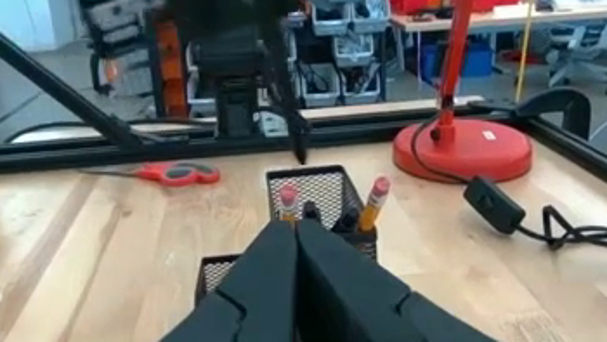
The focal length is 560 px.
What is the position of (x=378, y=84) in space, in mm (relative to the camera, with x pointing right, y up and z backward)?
(304, 360, -2352)

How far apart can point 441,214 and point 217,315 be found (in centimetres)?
50.7

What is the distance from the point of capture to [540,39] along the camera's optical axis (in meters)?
3.815

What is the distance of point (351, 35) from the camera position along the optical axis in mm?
2171

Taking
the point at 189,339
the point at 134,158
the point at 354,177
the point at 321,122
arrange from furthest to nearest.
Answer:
the point at 321,122 > the point at 134,158 > the point at 354,177 > the point at 189,339

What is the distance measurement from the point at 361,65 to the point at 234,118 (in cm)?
165.9

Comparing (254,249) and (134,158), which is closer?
(254,249)

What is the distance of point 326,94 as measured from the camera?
2330mm

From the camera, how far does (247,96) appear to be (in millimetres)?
712

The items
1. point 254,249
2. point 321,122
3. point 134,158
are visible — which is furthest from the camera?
point 321,122

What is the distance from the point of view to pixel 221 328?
6.4cm

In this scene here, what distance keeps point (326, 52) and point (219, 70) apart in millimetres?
1687

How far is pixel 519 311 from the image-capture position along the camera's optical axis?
0.409 meters

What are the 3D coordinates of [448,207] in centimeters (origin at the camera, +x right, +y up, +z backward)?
(13.8, -3.5, -56.5)

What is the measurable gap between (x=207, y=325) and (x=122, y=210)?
548mm

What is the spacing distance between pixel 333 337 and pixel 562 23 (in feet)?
8.182

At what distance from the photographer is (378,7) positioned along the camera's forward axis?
2.213 metres

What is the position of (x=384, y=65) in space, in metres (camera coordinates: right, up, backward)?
(0.321, 0.432, -2.313)

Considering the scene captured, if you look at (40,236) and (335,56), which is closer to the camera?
(40,236)

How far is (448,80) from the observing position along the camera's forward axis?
60.6 centimetres

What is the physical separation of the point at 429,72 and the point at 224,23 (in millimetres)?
3299

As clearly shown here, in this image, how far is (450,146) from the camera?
639mm

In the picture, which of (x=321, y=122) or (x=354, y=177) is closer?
(x=354, y=177)
